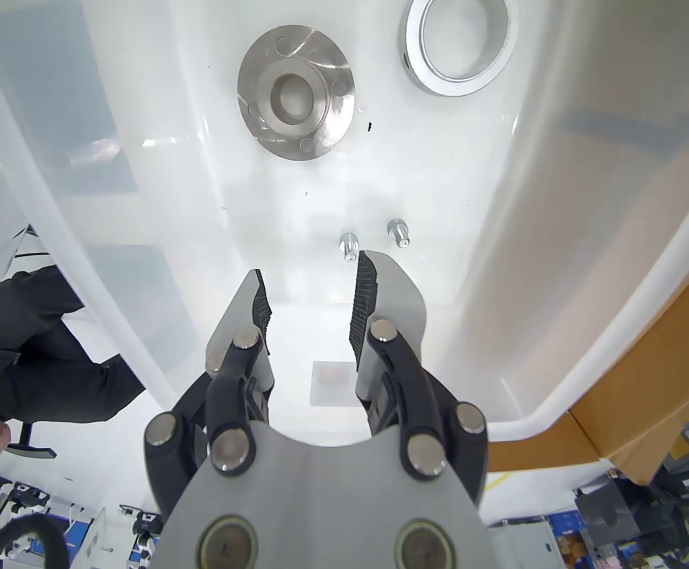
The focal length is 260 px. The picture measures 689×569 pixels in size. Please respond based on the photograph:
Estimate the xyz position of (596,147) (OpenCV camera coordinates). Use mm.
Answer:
(111, -54, 96)

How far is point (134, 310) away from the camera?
0.313 ft

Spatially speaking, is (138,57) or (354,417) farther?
(354,417)

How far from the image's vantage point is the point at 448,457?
0.200 ft

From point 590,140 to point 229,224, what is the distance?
0.20 m

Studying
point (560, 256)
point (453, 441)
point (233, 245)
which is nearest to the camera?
point (453, 441)

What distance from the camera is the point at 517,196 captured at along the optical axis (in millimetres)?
149

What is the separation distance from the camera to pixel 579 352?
4.09 inches

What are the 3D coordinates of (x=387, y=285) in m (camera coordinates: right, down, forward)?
(0.022, 0.004, 0.101)

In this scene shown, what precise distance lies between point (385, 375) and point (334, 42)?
14.4 cm

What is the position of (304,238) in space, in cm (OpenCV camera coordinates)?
(-1.9, -2.6, 17.7)

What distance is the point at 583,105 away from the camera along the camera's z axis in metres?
0.10

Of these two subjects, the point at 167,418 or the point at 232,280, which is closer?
the point at 167,418

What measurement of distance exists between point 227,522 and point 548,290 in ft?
0.51

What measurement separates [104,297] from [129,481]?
432.1cm

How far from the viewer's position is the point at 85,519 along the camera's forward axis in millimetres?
3592

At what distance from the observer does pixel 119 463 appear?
8.183ft

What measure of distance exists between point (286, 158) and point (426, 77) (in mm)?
77

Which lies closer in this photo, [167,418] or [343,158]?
[167,418]

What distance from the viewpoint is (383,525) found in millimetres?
47

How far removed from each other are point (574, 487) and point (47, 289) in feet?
17.26

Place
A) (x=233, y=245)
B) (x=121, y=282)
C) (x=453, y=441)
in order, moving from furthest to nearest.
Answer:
(x=233, y=245)
(x=121, y=282)
(x=453, y=441)

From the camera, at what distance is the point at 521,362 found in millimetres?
140
